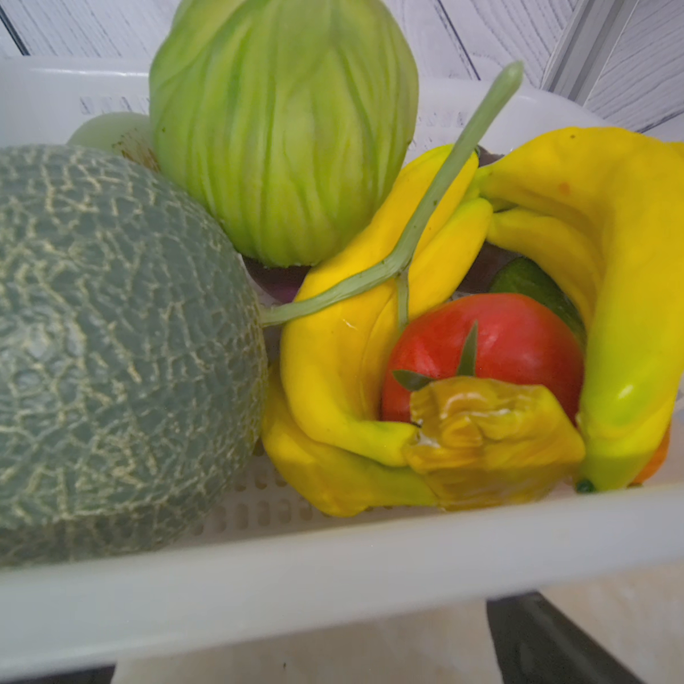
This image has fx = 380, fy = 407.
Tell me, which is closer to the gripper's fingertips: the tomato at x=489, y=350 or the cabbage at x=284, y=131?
The tomato.

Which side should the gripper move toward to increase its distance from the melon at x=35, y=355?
Right.

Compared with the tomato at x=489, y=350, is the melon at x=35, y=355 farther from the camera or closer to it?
Closer.

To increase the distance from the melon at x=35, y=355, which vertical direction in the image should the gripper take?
Down.

